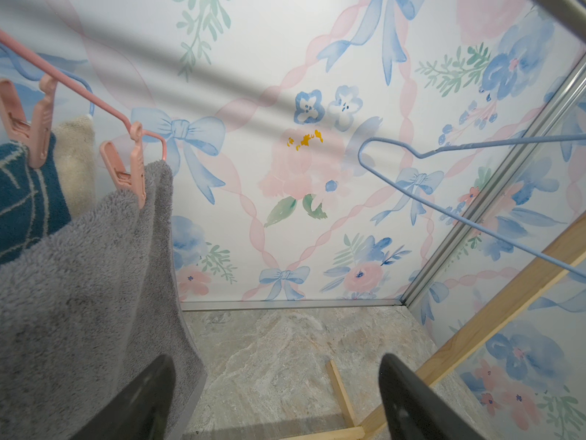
A stop to keep the pale pink plastic spring clothespin at (32, 133) from being shoved away by the gripper should go on which side of the pale pink plastic spring clothespin at (32, 133), left or right, in the camera's view?
left
When packing items in order from the camera's right side to its left side, would the gripper be packed before the pale pink plastic spring clothespin at (32, 133)?
yes
